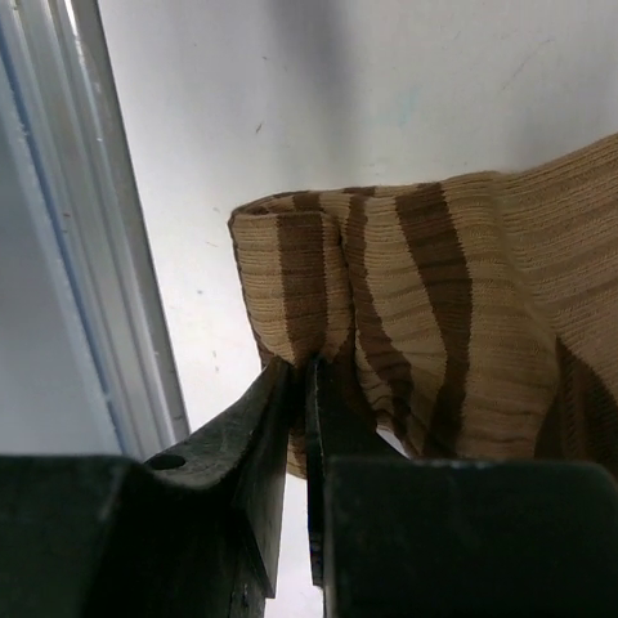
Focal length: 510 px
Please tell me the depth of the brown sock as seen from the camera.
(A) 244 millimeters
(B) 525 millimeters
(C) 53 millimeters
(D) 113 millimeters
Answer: D
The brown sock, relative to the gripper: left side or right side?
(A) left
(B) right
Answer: B
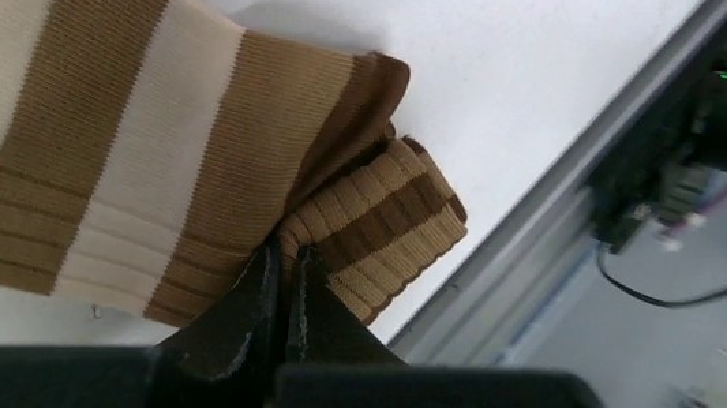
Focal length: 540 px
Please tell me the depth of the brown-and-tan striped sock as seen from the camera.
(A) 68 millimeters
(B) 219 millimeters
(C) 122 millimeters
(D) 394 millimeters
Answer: C
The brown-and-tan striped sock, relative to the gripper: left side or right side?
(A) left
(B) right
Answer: A
